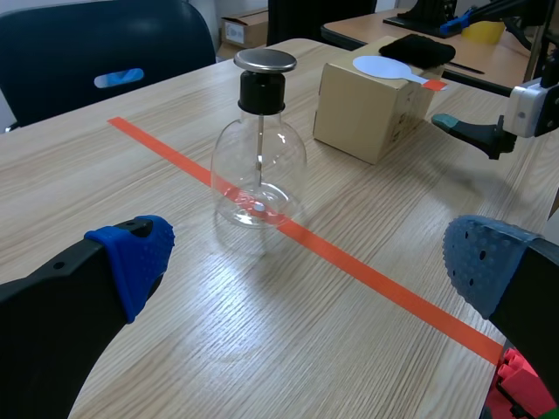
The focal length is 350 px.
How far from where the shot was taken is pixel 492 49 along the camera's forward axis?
0.88 m

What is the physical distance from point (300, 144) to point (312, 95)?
31.6cm

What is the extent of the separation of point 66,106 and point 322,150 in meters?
0.56

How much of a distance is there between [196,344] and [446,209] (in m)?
0.30

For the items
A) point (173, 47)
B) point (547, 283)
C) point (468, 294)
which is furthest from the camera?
point (173, 47)

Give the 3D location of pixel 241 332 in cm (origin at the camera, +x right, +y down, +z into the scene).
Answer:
(-3.2, 9.1, 26.8)

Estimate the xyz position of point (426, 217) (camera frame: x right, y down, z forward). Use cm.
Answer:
(15.9, 0.2, 37.7)

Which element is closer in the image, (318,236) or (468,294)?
(468,294)

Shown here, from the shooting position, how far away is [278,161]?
0.30m

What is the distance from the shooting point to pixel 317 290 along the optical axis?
30.0 centimetres

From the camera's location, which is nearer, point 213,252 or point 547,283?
point 547,283

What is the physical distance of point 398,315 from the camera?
0.939 feet

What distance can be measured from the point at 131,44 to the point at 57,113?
0.687 feet

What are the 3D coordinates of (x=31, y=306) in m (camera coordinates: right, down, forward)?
(-0.046, 0.017, 0.062)

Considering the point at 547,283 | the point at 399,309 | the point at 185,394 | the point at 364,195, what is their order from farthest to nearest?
the point at 364,195
the point at 399,309
the point at 185,394
the point at 547,283

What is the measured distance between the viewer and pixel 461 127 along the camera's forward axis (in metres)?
0.40

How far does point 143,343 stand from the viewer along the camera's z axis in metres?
0.26

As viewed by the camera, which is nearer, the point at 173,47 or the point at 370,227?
the point at 370,227

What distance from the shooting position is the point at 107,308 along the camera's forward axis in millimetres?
84

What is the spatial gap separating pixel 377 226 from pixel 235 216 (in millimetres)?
149

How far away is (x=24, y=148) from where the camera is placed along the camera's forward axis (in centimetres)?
42.6

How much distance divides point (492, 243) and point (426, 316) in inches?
8.81

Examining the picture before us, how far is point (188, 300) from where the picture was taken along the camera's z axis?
0.28m
